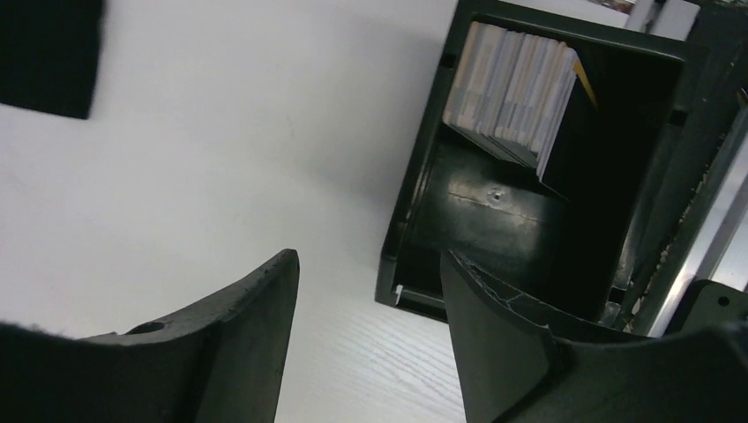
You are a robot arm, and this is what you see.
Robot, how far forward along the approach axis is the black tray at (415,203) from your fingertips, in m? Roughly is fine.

0.06

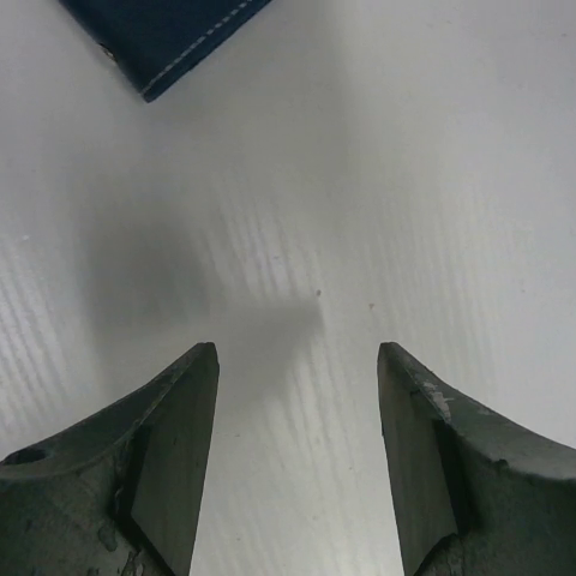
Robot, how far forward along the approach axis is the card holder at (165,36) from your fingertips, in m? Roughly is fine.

0.05

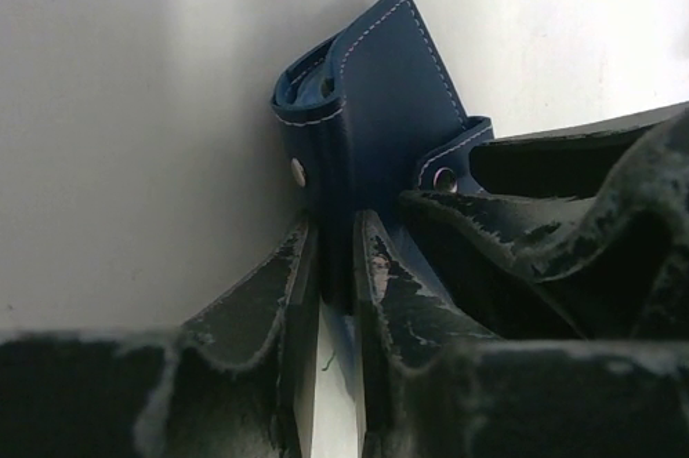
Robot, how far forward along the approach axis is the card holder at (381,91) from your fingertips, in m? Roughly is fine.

0.02

